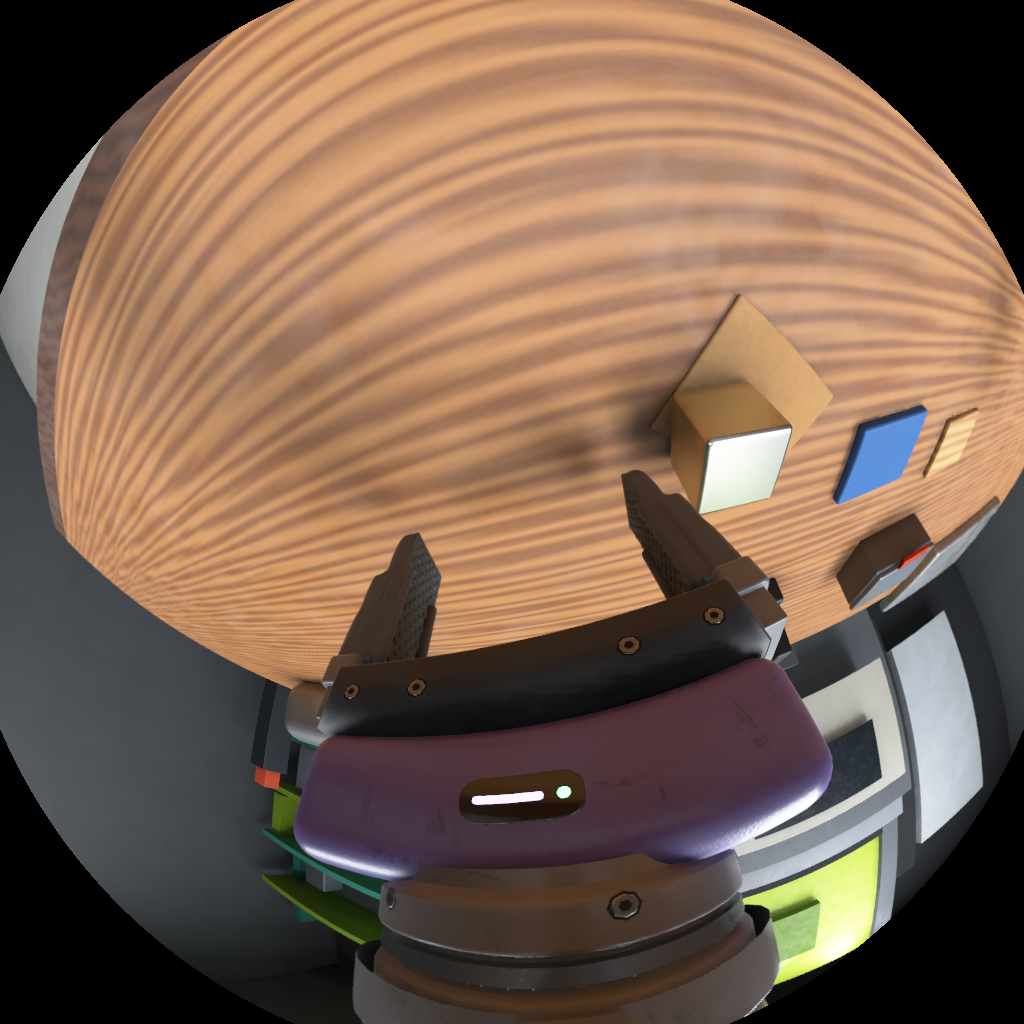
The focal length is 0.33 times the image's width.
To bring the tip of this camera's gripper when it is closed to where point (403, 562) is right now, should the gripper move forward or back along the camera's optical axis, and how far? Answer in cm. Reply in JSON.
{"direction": "back", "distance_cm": 2.2}

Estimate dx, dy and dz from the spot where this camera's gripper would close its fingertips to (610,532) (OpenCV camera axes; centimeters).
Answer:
(5.9, 0.6, 6.1)

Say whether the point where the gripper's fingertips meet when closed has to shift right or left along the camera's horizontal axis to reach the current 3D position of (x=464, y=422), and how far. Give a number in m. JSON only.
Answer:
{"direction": "left", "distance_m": 0.028}

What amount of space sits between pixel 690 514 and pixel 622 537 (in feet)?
0.398

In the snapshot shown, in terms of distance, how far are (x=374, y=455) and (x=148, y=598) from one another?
763 millimetres

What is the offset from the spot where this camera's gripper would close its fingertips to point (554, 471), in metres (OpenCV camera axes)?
(0.016, -0.029, 0.022)

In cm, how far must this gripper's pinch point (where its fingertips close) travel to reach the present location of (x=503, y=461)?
3.9

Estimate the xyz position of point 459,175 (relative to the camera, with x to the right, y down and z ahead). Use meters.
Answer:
(-0.018, -0.115, 0.072)

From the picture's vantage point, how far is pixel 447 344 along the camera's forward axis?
123 mm

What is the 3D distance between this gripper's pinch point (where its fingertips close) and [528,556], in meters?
0.083

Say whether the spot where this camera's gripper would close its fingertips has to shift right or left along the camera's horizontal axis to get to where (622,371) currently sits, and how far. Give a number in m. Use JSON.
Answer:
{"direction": "right", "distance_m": 0.042}

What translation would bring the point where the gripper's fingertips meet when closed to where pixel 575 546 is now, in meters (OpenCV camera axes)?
(0.037, 0.016, 0.072)

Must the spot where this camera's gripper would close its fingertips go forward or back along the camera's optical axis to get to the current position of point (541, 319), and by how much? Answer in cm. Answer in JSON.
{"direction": "back", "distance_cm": 3.7}

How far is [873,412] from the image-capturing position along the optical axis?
0.126m

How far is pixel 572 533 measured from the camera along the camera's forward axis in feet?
0.703

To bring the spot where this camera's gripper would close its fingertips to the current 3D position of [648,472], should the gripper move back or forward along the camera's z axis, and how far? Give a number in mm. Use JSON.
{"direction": "forward", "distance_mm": 22}

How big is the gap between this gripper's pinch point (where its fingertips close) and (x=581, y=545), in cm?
8.3

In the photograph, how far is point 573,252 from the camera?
0.312ft

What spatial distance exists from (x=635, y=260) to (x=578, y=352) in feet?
0.151

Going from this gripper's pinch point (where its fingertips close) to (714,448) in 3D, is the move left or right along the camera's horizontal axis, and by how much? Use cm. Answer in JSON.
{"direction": "right", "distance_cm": 7.0}
